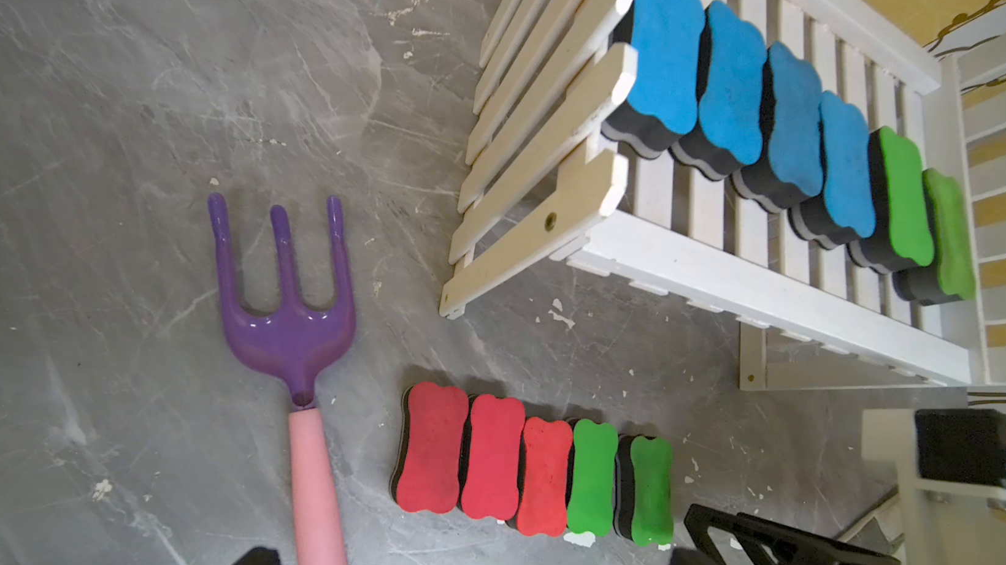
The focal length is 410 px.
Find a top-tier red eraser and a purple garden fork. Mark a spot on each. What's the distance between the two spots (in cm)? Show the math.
Top-tier red eraser: at (426, 482), depth ≈ 24.2 cm
Purple garden fork: at (287, 344), depth ≈ 23.5 cm
Gap in the image plane ≈ 11.0 cm
Depth gap = 24.2 - 23.5 = 0.7 cm
Straight-line distance = √(gap in the image plane² + depth gap²) = √(11.0² + 0.7²) = 11.0 cm
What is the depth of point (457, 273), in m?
0.256
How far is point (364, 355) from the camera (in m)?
0.258
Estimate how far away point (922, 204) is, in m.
0.226
